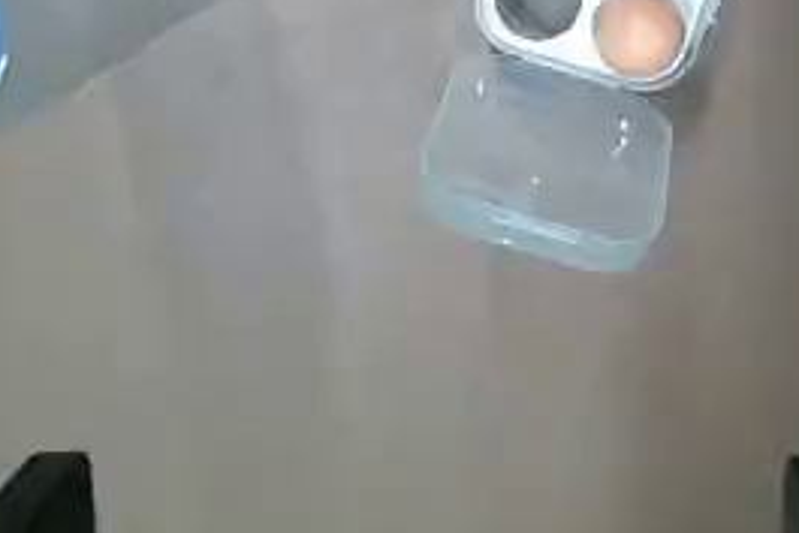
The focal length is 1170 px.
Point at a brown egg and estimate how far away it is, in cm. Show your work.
Position in the image: (646, 34)
Opposite edges: (608, 62), (670, 0)
Span in pixels = sqrt((670 - 608)^2 + (62 - 0)^2) = 88 px
Physical span: about 3.9 cm
Distance from the camera = focal length * physical span / span in pixels = 1170 * 3.9 / 88 = 51.9 cm
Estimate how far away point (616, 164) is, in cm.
51.5
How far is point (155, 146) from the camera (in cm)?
60.3
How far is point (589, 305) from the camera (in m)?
0.607
